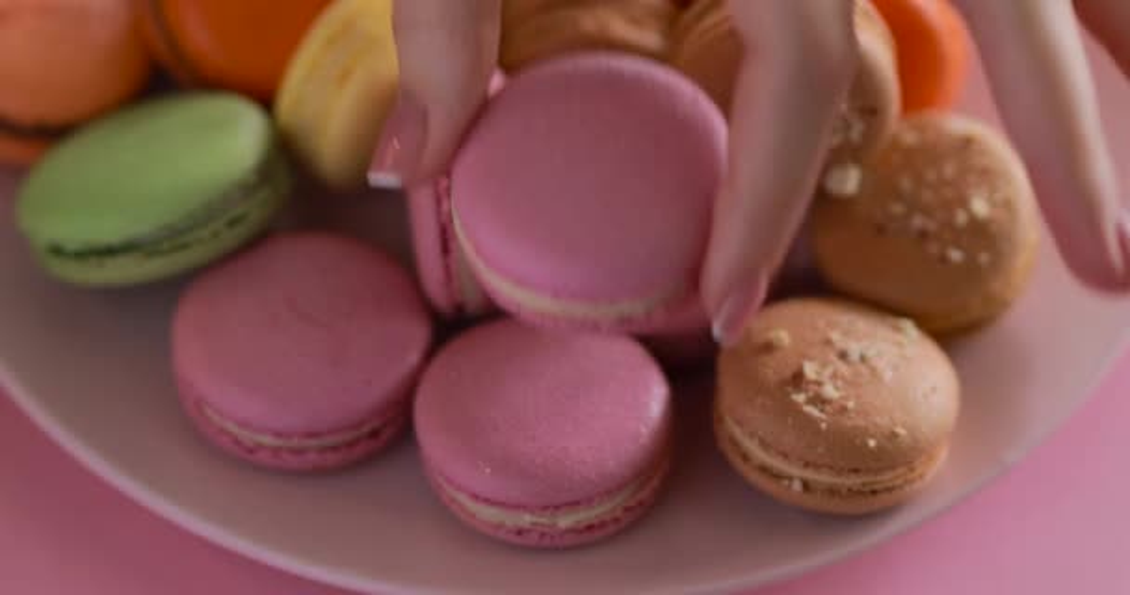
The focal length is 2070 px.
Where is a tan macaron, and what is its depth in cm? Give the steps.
Pixel: (835, 406)
Endpoints: (718, 387), (954, 424)
Span in the image = √((954 - 718)² + (424 - 387)²) = 239 px
Actual span ≈ 4.1 cm
Distance from the camera = focal length × actual span / span in the image = 2070 × 4.1 / 239 = 35.5 cm
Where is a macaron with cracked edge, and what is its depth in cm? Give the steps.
Pixel: (593, 194)
Endpoints: (567, 324), (619, 56)
Span in the image = √((619 - 567)² + (324 - 56)²) = 273 px
Actual span ≈ 4.1 cm
Distance from the camera = focal length × actual span / span in the image = 2070 × 4.1 / 273 = 31.1 cm
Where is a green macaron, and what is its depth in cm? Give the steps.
Pixel: (155, 190)
Endpoints: (25, 235), (277, 147)
Span in the image = √((277 - 25)² + (235 - 147)²) = 267 px
Actual span ≈ 5.0 cm
Distance from the camera = focal length × actual span / span in the image = 2070 × 5.0 / 267 = 38.8 cm
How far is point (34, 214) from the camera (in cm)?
38.7
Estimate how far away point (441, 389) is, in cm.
36.4
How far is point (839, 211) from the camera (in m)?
0.388
